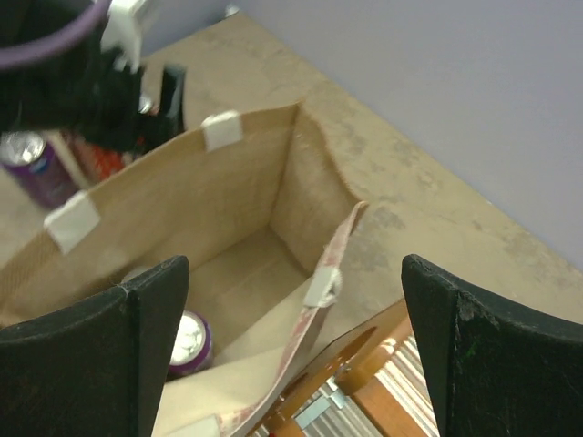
Query: If this photo were printed as a transparency, would the purple can at pixel <189, 341> appear on the left or right when viewed face-down?
Result: Right
Query: On which side of the purple can at pixel <189, 341>, right or left as the camera sees it, should a brace go so it doesn't tip when the gripper pulls it sideways?
Result: Right
